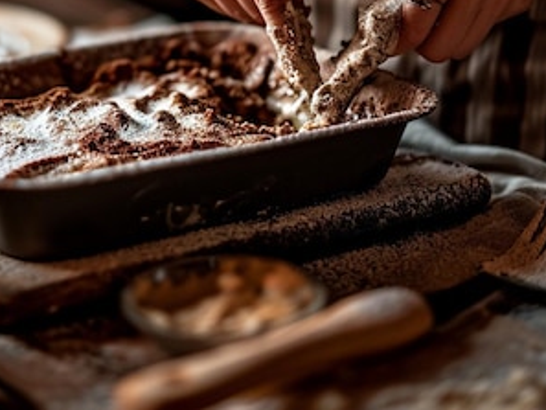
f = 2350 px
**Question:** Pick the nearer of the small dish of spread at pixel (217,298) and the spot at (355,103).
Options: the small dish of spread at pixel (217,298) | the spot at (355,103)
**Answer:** the small dish of spread at pixel (217,298)

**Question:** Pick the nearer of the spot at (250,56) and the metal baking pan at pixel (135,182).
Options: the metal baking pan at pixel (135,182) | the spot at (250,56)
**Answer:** the metal baking pan at pixel (135,182)

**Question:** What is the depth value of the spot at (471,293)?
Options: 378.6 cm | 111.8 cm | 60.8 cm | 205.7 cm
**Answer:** 111.8 cm

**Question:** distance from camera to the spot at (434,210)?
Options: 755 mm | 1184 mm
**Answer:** 1184 mm

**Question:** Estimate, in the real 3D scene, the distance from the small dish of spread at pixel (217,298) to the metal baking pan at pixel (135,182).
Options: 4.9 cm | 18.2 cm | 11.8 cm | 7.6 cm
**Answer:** 7.6 cm

